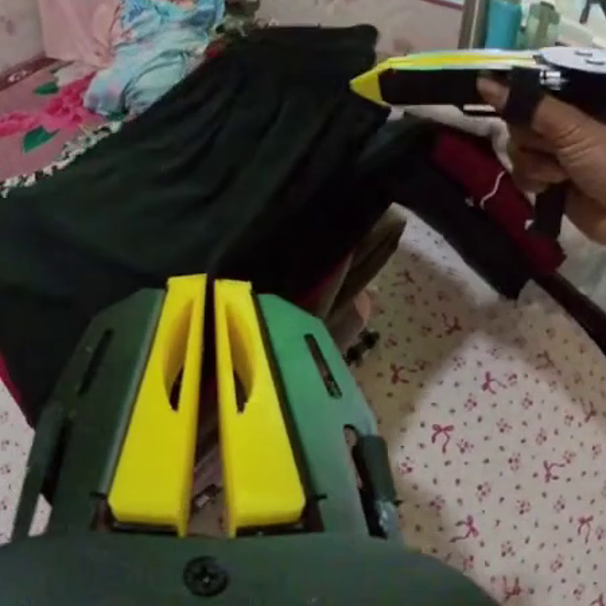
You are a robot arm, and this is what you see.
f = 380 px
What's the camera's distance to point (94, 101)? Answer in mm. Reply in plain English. 1075 mm or so.
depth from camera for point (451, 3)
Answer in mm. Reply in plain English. Roughly 1045 mm.
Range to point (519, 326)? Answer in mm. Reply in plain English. Around 595 mm.
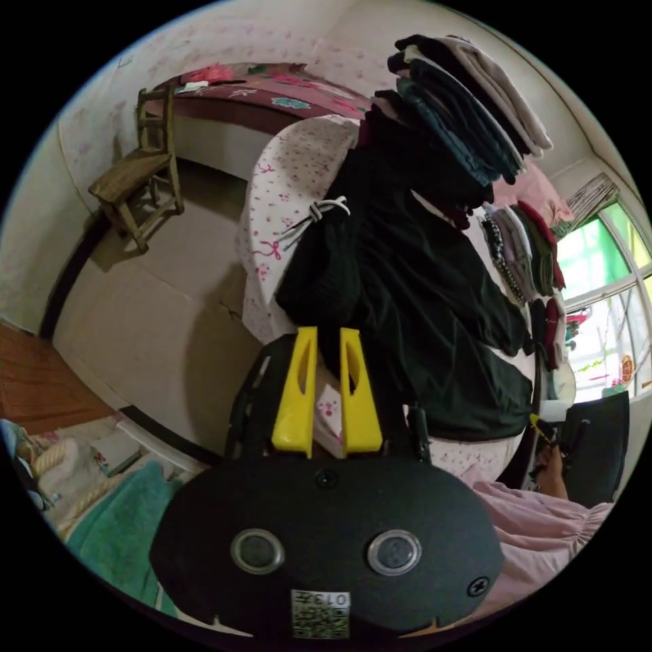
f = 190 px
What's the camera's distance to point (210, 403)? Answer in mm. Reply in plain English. 844 mm or so.
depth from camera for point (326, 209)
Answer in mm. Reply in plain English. Roughly 223 mm.
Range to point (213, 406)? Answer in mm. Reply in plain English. Around 846 mm.
